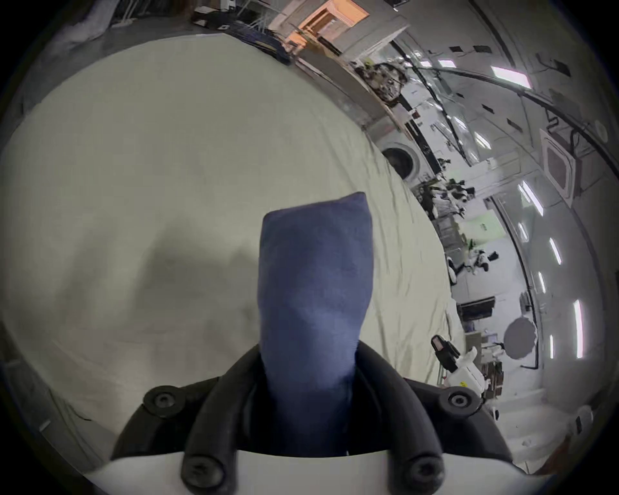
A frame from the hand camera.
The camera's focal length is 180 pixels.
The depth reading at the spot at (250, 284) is 200 mm.
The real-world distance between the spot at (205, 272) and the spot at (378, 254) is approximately 389 mm.
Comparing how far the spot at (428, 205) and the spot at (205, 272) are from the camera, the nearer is the spot at (205, 272).
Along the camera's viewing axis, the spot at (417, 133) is 1096 mm out.
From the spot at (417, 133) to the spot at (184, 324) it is 1671 mm.
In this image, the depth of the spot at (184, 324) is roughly 139 mm.
